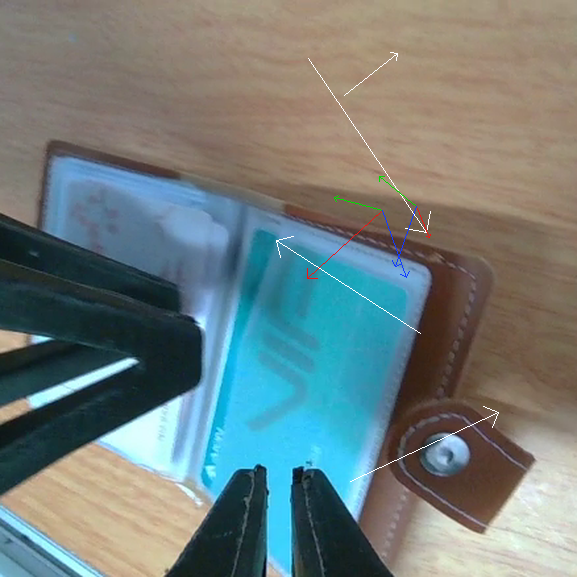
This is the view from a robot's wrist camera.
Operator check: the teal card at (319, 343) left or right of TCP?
right
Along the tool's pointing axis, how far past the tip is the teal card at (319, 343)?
2.0 inches
